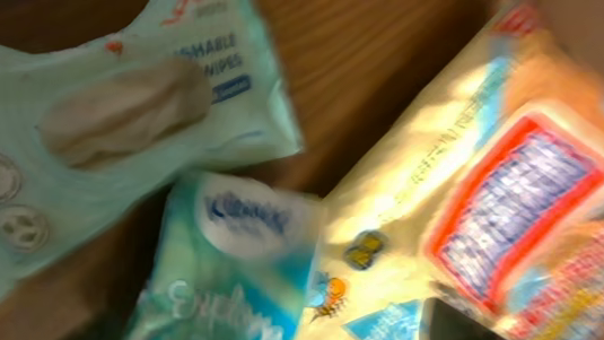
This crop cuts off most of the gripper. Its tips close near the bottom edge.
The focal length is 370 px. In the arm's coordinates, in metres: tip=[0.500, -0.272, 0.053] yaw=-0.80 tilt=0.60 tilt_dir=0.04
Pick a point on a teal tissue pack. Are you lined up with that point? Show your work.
Teal tissue pack: pixel (52, 133)
Spot straight below the gripper: (203, 288)
Offset right in the picture ≈ -0.050 m
Offset up in the picture ≈ 0.052 m
Picture right, in the arm's axes = (cos(yaw), sin(yaw)) = (cos(-0.80), sin(-0.80)) = (0.697, -0.717)
Picture up, in the arm's axes = (-sin(yaw), cos(yaw)) = (0.717, 0.697)
Move = offset right × picture right + offset up × picture up = -0.050 × (0.697, -0.717) + 0.052 × (0.717, 0.697) = (0.002, 0.072) m
New position = tip + move = (0.500, -0.272) + (0.002, 0.072) = (0.502, -0.200) m
Length of the move = √(0.002² + 0.072²) = 0.072 m
Lined up (within 0.02 m)? 0.072 ≥ 0.02, so no
